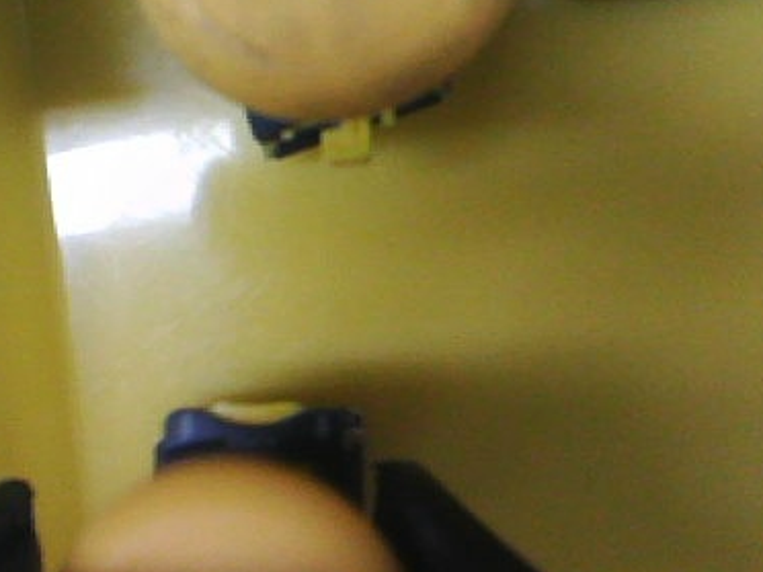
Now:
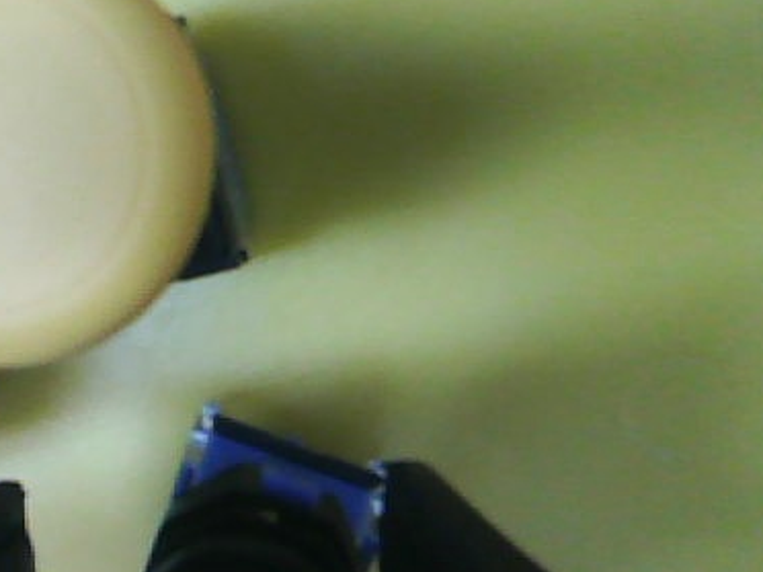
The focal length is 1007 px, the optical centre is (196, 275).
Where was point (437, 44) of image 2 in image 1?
out of view
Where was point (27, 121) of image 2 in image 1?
out of view
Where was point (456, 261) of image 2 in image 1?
out of view
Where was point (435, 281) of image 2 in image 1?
out of view
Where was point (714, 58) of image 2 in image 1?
out of view
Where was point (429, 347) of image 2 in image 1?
out of view
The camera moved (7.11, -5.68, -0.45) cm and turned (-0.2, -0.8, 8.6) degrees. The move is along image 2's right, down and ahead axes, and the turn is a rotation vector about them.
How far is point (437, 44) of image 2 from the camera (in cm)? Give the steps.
Same point in image 1: out of view, so can't triangulate
Depth by eye ≈ 15.9 cm
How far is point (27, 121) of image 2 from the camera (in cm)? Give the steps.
Same point in image 1: out of view, so can't triangulate
Depth by eye ≈ 8.9 cm
